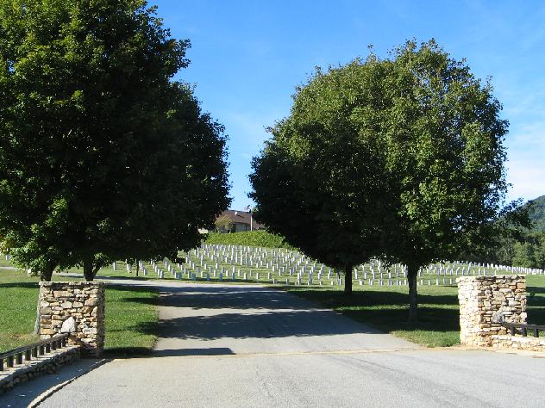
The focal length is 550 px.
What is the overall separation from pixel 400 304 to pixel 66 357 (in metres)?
18.7

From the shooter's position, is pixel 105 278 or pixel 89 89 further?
pixel 105 278

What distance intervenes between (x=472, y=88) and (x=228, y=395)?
50.5 ft

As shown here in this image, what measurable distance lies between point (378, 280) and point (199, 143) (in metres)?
26.2

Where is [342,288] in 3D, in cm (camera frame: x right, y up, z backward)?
(502, -606, -3927)

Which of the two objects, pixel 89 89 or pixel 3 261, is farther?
pixel 3 261

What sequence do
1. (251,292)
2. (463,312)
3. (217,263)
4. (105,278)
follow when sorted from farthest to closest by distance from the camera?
(217,263) > (105,278) > (251,292) > (463,312)

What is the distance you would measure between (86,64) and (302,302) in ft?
56.2

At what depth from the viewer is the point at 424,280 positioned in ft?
170

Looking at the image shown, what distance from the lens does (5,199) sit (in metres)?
15.5

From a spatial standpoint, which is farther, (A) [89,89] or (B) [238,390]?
(A) [89,89]

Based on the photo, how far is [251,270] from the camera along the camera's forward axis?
5174 cm

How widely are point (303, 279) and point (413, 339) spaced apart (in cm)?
3054

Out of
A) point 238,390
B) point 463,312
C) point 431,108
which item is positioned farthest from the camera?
point 431,108

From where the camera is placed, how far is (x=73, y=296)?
13829 mm

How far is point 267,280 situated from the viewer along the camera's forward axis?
154 ft

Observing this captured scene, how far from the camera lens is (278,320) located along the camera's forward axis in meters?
21.6

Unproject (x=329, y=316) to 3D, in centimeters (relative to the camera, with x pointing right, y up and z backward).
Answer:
(241, -473, -2311)

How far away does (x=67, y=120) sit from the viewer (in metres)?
16.1

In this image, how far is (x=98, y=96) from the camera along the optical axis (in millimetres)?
16322

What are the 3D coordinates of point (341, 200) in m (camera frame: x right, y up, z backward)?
(2.92, 0.13, -23.13)

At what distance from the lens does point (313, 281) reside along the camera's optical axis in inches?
1856

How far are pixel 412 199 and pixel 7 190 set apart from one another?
12.7m
